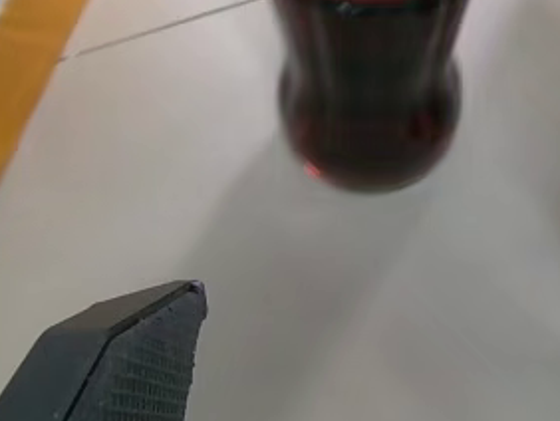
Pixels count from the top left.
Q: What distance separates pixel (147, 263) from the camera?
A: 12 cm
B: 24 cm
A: B
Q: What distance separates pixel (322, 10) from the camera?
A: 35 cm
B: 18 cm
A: B
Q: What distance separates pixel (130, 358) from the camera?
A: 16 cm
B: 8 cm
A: B
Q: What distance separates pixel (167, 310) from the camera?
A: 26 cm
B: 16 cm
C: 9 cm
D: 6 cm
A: C
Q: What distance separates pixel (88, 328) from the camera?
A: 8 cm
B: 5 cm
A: A
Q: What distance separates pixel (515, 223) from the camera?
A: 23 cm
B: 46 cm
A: A
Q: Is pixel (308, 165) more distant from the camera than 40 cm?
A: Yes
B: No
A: B
